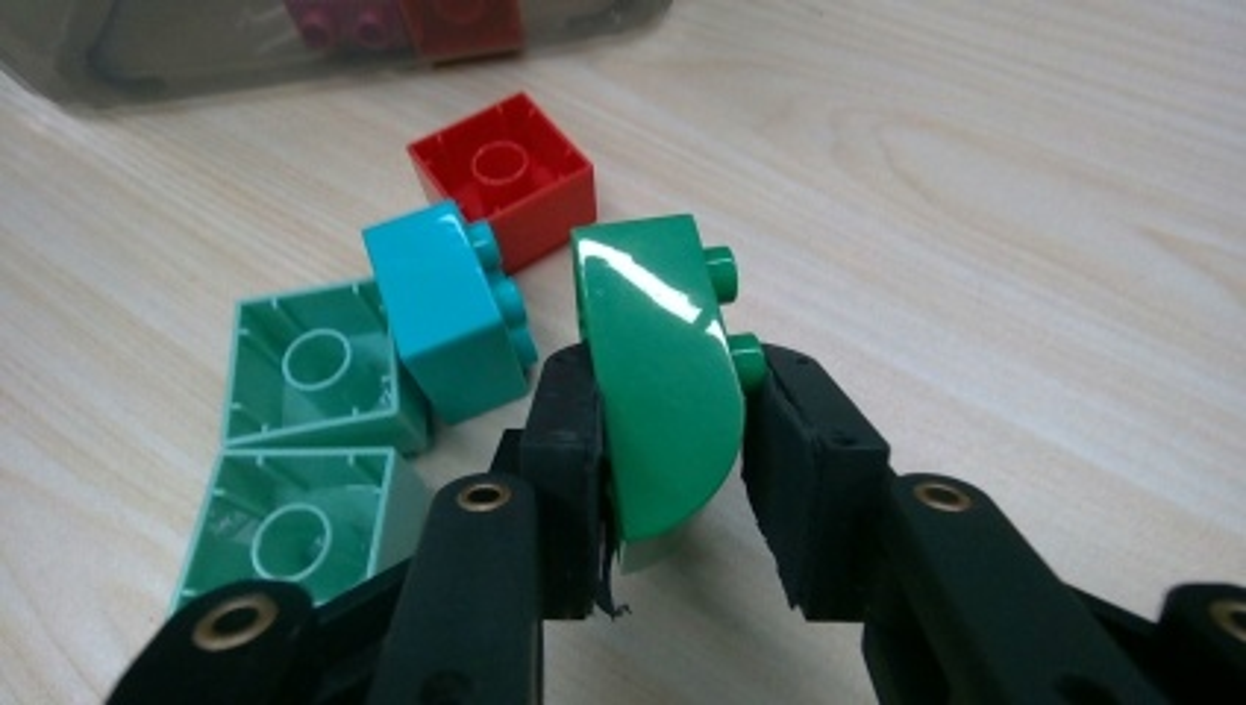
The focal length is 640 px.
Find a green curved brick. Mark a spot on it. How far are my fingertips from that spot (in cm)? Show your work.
Where the fingertips would meet: at (672, 389), depth ≈ 11.2 cm
Green curved brick: at (662, 386), depth ≈ 8.4 cm
Forward = object depth − fingertip depth = 8.4 − 11.2 = -2.8 cm
Right of the fingertips ≈ -0.3 cm
Down from the fingertips ≈ -0.2 cm
Straight-line distance = √(forward² + right² + down²) = √((-2.8)² + (-0.3)² + (-0.2)²) = 2.8 cm
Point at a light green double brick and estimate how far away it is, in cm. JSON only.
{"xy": [307, 442], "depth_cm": 11.8}
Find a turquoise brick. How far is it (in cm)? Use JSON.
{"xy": [445, 309], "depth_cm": 11.5}
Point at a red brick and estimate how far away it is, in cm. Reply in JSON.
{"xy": [503, 165], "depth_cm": 15.1}
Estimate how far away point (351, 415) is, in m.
0.127
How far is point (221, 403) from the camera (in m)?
0.141
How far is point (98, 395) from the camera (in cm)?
14.3
